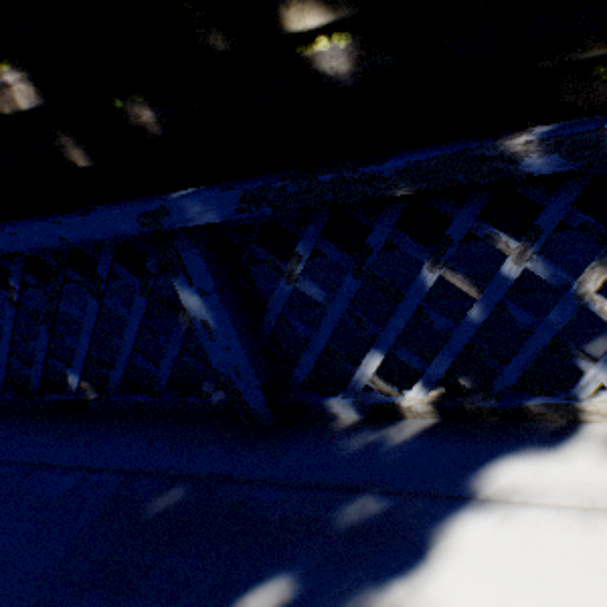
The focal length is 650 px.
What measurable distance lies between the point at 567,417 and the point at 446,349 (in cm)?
47

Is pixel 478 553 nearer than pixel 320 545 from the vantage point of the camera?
Yes

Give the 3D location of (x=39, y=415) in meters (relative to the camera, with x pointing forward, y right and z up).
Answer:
(3.86, -1.32, -0.53)

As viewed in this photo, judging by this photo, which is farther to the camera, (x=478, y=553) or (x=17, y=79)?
(x=17, y=79)

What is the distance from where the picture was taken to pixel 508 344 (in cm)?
271

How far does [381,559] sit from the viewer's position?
2.06m

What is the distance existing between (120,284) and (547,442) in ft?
13.1

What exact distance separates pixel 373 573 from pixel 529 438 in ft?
2.15

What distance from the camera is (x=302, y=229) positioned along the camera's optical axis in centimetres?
237

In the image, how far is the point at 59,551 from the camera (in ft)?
9.04

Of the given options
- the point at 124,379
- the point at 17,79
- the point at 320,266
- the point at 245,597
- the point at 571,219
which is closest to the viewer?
the point at 571,219

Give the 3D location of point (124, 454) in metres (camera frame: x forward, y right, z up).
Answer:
(3.17, -0.73, -0.62)

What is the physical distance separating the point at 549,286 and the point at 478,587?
1572 millimetres

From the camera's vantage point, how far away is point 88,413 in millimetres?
3661

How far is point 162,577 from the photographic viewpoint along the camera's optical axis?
2400 mm

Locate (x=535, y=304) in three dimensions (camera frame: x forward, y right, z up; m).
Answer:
(2.89, 1.07, -0.01)

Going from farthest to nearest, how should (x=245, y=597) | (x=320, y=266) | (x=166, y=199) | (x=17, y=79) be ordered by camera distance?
(x=320, y=266)
(x=17, y=79)
(x=166, y=199)
(x=245, y=597)

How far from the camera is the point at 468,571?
189cm

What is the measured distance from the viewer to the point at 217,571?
2.32 metres

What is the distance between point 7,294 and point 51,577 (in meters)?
1.45

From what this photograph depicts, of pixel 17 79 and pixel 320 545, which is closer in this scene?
pixel 320 545

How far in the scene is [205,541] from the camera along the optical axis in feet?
8.08

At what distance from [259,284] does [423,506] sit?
8.01 feet
